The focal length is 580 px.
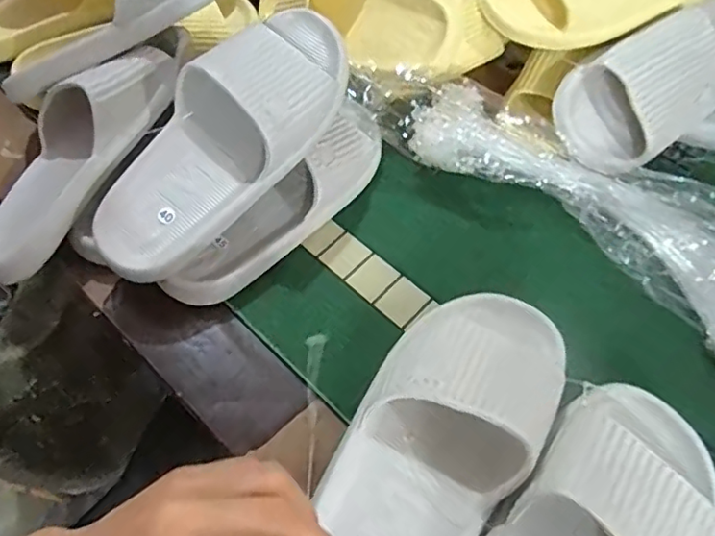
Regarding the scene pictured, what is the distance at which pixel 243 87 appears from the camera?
0.413 meters

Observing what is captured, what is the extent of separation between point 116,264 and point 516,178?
1.132ft

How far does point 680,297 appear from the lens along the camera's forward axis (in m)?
0.492

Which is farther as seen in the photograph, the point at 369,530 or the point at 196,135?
the point at 196,135

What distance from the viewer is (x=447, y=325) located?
1.406 feet

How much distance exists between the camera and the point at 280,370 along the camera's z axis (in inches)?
17.04

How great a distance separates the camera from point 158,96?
46.5 centimetres

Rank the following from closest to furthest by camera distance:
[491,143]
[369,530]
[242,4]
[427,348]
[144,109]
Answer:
1. [369,530]
2. [427,348]
3. [144,109]
4. [491,143]
5. [242,4]

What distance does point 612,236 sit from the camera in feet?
1.731

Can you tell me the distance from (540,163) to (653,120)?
12.2 centimetres

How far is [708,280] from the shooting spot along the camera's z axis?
481 mm

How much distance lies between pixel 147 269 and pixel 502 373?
0.254 metres

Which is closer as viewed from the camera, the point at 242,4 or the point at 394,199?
the point at 394,199

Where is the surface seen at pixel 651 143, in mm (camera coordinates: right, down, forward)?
(262, -116, 563)

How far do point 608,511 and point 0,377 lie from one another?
565mm

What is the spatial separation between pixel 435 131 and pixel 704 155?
0.288 metres

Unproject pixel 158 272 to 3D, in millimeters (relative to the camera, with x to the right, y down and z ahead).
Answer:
(-150, 3, 416)

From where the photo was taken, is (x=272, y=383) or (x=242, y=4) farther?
(x=242, y=4)

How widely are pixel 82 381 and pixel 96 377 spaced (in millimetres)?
19

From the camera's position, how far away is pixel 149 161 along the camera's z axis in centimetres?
42.0

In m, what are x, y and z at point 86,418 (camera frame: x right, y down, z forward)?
(-0.343, 0.188, 0.703)

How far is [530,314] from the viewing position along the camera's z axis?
453 mm

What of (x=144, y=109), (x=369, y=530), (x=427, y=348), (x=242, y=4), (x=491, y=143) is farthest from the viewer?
(x=242, y=4)
